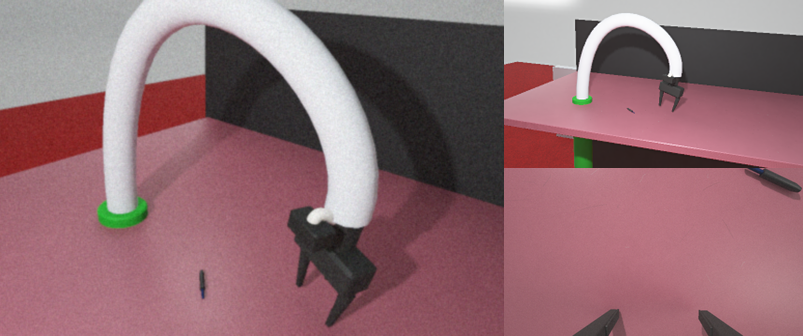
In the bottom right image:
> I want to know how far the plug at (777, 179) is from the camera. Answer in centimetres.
Roughly 15.7 centimetres.
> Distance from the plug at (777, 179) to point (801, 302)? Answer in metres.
Roughly 0.117 metres.
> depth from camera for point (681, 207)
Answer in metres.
Roughly 0.151 metres.
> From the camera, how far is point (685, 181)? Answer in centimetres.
Roughly 15.3 centimetres.
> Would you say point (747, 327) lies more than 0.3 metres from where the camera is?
No.
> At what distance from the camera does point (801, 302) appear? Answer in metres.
Roughly 0.163 metres.
